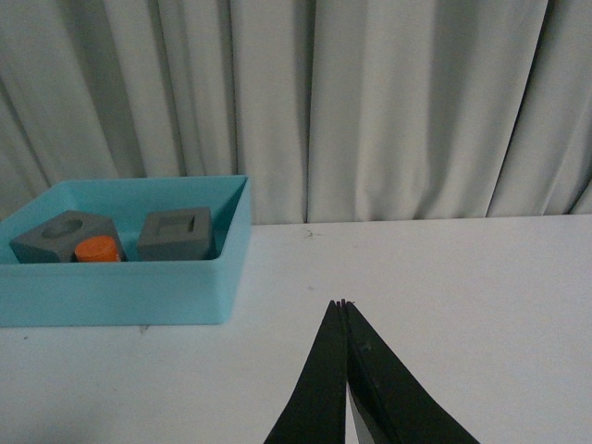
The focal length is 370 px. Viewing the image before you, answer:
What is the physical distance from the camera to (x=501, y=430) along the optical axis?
343mm

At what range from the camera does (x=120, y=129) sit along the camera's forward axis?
58.3 centimetres

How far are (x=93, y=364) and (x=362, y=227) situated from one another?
456 mm

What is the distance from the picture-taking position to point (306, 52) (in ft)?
1.729

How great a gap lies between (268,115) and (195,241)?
0.729 ft

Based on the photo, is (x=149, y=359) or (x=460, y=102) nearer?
(x=149, y=359)

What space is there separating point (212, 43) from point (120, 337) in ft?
1.313

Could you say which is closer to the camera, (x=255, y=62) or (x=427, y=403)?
(x=427, y=403)

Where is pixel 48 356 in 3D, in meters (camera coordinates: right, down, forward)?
(-0.292, 0.154, 0.430)

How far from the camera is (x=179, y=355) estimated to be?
0.428 meters

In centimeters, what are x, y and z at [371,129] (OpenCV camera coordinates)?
(11.7, -15.2, 57.5)

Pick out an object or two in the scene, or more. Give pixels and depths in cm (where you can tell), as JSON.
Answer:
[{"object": "cylinder", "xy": [97, 248], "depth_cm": 46.0}, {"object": "blue box", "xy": [121, 291]}]

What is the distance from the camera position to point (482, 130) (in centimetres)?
57.6

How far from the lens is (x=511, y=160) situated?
1.998ft

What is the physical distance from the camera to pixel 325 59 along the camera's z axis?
1.657 feet

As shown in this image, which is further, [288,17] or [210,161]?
[210,161]

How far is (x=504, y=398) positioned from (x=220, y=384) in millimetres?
295

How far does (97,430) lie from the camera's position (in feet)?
1.157
